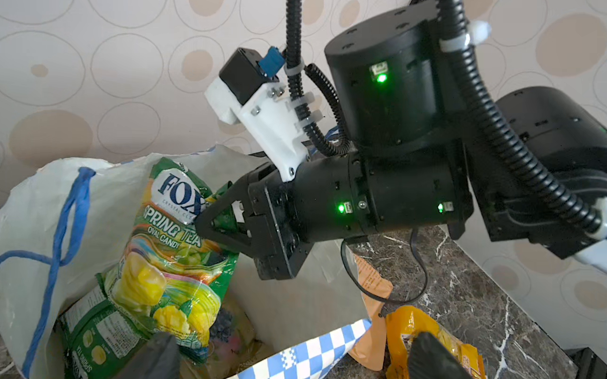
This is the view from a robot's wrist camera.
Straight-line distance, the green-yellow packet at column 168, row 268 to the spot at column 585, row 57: 0.776 m.
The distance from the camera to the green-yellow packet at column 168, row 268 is 0.258 m.
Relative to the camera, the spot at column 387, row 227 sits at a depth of 0.207 m.
